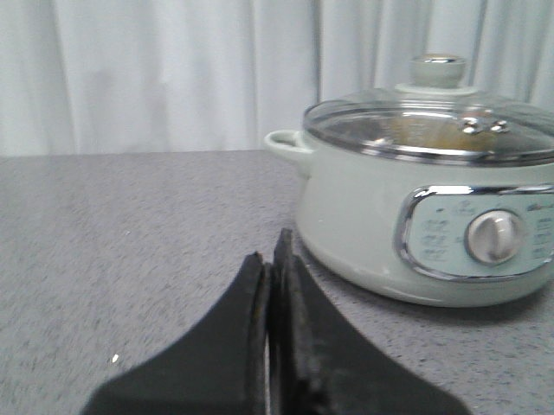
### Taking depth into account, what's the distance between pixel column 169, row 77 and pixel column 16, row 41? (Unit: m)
Close to 0.232 m.

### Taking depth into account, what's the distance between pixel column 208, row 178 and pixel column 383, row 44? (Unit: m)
Close to 0.385 m.

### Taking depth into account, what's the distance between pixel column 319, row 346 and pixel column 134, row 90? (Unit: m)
Close to 0.717 m.

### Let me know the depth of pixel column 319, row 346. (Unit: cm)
Pixel column 319, row 346 sits about 7.3 cm away.

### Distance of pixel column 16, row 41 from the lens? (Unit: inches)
Looks like 26.0 in.

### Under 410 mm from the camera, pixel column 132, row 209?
No

